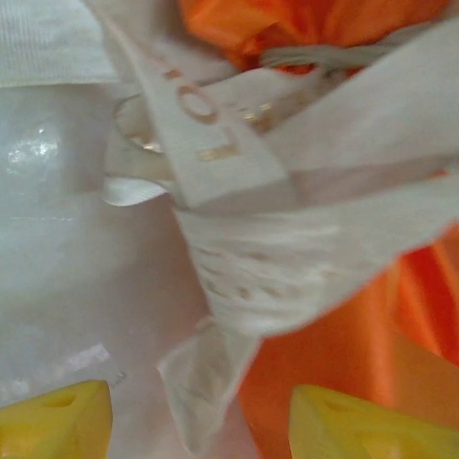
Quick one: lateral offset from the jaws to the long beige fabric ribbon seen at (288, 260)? right: 1.5 cm
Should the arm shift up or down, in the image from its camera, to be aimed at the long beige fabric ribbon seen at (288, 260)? up
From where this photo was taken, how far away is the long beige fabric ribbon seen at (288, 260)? 7.1 cm
